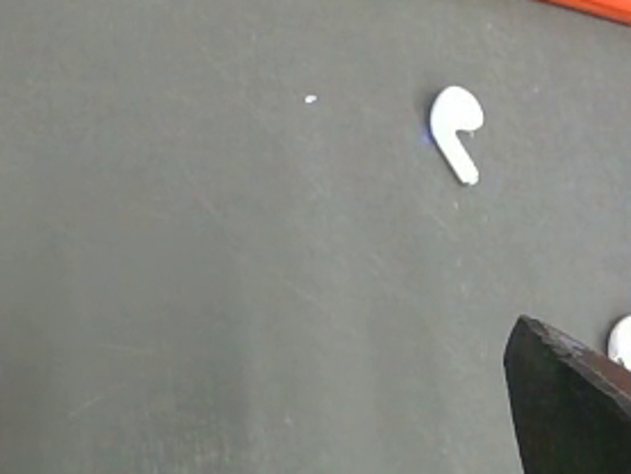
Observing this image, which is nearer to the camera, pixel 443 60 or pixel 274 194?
pixel 274 194

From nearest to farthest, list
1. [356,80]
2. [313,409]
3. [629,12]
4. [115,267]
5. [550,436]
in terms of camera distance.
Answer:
[550,436]
[115,267]
[313,409]
[356,80]
[629,12]

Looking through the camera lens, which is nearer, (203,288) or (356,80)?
(203,288)

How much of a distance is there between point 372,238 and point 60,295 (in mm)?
99

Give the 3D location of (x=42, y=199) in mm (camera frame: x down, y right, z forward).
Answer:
(-10, -70, 223)

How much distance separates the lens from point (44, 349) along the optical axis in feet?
0.705

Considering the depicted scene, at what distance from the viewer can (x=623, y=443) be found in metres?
0.104

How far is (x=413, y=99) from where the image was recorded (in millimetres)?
297

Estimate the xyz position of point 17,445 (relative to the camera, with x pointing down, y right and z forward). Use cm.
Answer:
(4.9, -7.1, 20.6)

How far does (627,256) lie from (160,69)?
0.608ft

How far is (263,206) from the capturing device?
257mm

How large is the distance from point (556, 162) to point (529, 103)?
2.3cm

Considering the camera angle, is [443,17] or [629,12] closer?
[443,17]

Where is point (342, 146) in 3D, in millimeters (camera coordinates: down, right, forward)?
(-28, 8, 278)

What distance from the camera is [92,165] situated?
23.3 cm

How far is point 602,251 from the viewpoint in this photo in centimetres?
32.7

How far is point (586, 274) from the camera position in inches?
12.58

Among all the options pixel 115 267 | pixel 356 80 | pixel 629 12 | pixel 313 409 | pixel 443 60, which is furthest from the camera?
pixel 629 12

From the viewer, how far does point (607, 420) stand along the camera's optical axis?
0.109 meters

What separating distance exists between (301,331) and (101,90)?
0.287ft

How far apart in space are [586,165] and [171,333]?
17.7 cm

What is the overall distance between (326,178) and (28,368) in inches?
4.19

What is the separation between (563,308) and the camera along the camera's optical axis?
0.310 meters
